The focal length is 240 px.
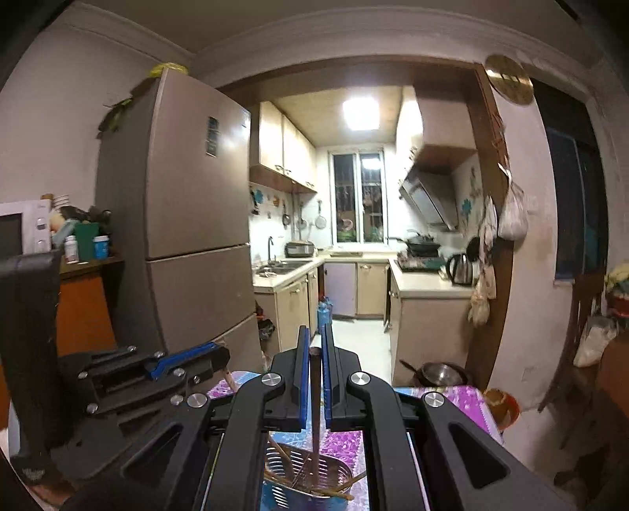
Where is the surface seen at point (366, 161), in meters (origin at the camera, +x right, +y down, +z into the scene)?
(0.760, -1.514, 3.144)

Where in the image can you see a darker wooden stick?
(315,397)

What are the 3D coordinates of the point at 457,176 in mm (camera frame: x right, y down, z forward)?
(1170, -749, 1620)

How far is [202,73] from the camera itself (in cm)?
116.1

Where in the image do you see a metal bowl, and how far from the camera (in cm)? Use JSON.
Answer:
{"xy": [440, 374], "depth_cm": 127.0}

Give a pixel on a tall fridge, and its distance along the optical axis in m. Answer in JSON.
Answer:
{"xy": [189, 220], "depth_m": 0.764}

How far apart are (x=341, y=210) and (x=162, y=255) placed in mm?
2959

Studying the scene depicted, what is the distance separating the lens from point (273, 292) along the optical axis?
1597 mm

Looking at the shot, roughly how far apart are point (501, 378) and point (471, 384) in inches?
7.71

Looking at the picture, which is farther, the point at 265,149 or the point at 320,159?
the point at 320,159

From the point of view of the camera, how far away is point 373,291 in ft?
9.288

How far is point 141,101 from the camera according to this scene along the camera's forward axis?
1.885ft

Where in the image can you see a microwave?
[24,228]

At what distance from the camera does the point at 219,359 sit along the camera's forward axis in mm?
163

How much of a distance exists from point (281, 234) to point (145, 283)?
241.2 cm

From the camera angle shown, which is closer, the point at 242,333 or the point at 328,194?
the point at 242,333

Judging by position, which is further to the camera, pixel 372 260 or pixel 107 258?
pixel 372 260

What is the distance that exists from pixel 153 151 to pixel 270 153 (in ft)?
4.479

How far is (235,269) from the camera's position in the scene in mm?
1033

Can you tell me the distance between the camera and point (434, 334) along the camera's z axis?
1352mm

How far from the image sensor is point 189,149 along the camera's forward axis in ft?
2.352
